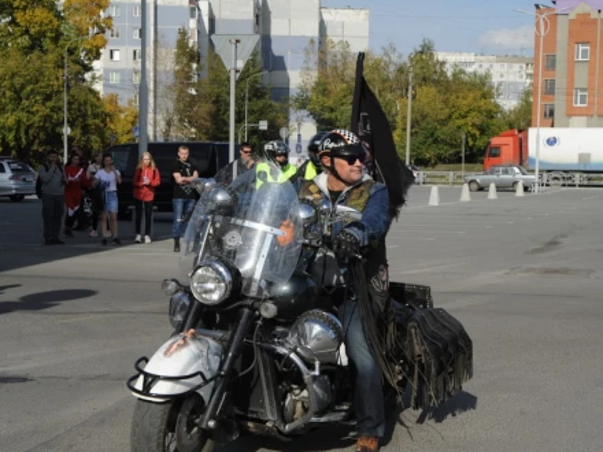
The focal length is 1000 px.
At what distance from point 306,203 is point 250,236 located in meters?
0.33

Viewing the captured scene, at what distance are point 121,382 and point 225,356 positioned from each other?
2707mm

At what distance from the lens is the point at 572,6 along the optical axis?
257 ft

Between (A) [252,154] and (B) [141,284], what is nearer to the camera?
(B) [141,284]

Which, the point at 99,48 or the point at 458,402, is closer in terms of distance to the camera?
the point at 458,402

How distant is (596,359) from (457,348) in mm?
2772

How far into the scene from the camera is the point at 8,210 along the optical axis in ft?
101

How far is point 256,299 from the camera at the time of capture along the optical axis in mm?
4790

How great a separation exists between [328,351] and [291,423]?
1.33 ft

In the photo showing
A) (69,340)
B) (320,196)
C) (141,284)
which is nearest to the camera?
(320,196)

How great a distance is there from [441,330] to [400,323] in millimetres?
274

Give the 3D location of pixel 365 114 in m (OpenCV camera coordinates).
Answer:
(0.38, -0.66, 5.90)

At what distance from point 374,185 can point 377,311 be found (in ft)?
2.25

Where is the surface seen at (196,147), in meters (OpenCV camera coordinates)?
(-2.69, -2.02, 25.84)

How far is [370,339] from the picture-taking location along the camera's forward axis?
5.24 metres

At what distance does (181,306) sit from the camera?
5116 millimetres

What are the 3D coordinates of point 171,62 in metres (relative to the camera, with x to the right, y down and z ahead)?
(-9.53, -12.06, 74.29)

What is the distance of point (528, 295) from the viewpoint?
39.3 feet

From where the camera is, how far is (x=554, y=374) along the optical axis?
24.7 feet

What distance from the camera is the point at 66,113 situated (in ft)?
184

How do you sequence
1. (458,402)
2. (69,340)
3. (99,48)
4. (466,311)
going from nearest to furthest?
1. (458,402)
2. (69,340)
3. (466,311)
4. (99,48)

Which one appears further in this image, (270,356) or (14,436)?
(14,436)

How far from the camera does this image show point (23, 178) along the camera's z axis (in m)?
38.1
